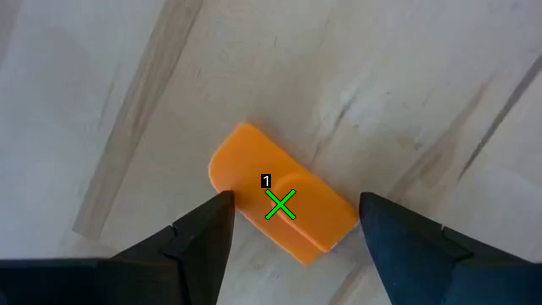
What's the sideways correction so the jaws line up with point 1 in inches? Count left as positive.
0.3
